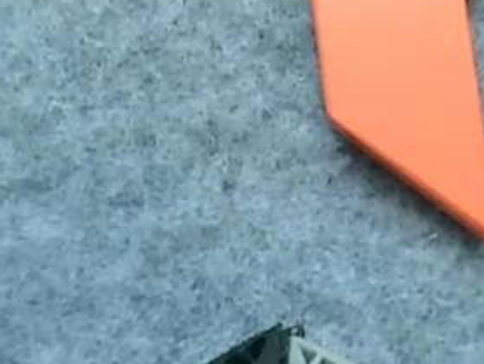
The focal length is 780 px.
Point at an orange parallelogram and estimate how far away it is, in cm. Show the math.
Position in the image: (396, 53)
Edge pixels: (317, 50), (468, 28)
Apparent size = sqrt((468 - 317)^2 + (50 - 28)^2) = 153 px
Actual size ≈ 2.5 cm
Distance from the camera = focal length * actual size / apparent size = 780 * 2.5 / 153 = 12.7 cm
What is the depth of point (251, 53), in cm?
13.8
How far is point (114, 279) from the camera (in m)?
0.135
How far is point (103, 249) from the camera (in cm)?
13.5
